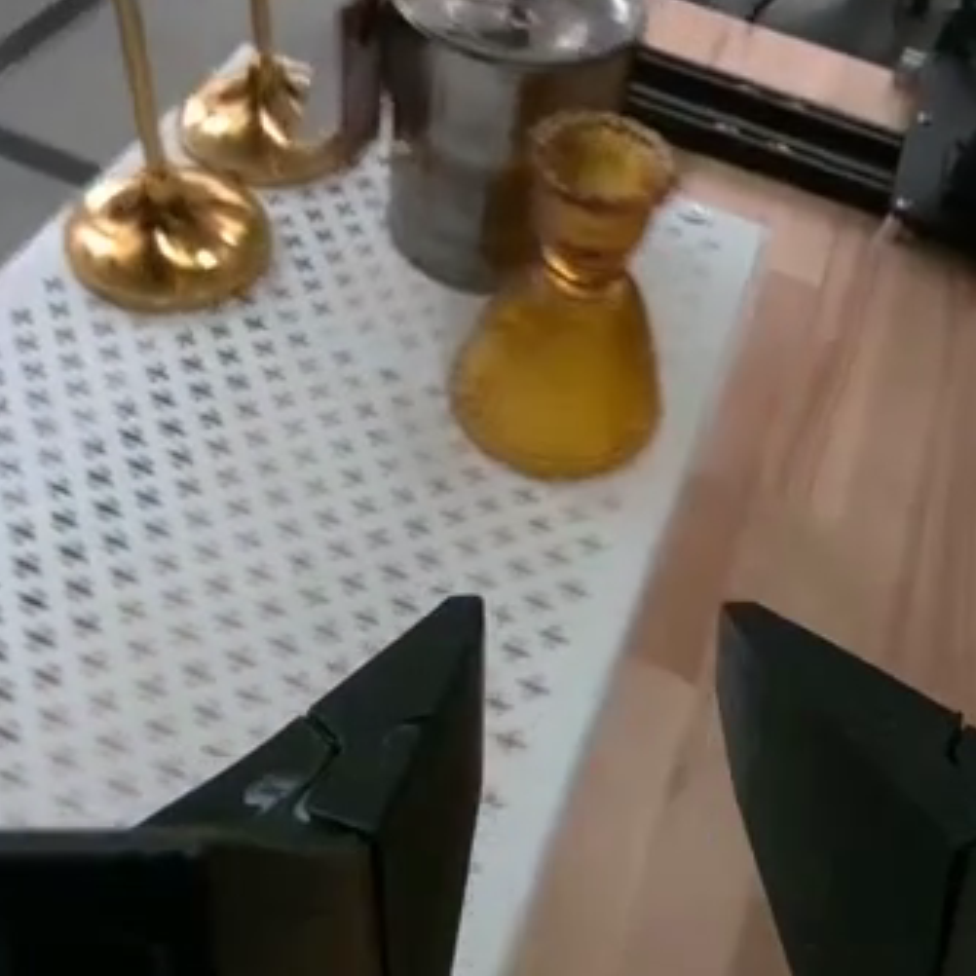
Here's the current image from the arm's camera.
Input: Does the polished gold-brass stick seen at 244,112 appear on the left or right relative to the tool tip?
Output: left
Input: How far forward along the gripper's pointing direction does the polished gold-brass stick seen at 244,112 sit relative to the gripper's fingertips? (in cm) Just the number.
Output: 27.8
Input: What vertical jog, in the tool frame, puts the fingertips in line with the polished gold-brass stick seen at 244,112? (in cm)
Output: 7.0 up
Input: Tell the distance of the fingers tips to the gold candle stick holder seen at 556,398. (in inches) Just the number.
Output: 6.9
